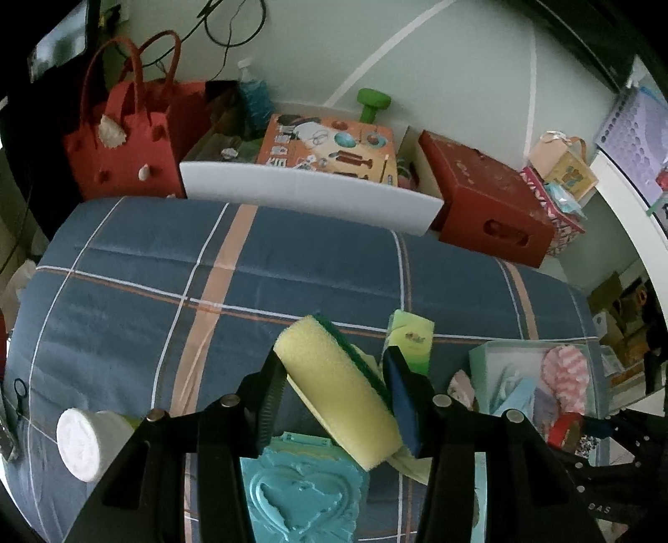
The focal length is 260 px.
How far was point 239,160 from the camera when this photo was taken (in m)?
0.352

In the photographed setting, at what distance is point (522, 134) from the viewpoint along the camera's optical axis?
1.510ft

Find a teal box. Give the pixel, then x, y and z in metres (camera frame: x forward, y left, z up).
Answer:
(301,493), at (0.105, 0.017, -0.112)

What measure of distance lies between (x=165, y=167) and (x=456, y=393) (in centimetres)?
48.5

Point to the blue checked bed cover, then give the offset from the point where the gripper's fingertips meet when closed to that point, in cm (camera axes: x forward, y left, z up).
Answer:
(125, 293), offset (8.7, 23.1, 2.8)

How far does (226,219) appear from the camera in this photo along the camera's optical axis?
300 millimetres

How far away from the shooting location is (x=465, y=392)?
21.9cm

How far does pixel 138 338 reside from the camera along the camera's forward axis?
0.655 ft

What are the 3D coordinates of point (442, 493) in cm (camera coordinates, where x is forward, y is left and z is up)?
(3.9, -2.4, -4.5)

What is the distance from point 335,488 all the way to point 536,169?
0.795 meters

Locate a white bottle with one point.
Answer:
(84,443)

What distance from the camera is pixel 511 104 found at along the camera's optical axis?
15.74 inches

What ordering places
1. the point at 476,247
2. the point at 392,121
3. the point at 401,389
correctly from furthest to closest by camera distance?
1. the point at 392,121
2. the point at 476,247
3. the point at 401,389

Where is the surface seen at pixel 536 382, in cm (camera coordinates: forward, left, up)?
(24.5, -27.0, -12.7)

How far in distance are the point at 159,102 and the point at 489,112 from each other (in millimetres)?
698

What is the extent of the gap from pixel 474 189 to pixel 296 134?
0.328 meters

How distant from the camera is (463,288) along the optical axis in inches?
12.41

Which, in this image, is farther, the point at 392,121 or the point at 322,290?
the point at 392,121

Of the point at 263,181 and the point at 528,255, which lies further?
the point at 528,255

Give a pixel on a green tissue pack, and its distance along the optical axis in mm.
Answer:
[411, 338], 239 mm

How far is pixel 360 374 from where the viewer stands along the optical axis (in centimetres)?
9.9

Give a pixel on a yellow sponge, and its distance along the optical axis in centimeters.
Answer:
[338,389], 9.6 centimeters
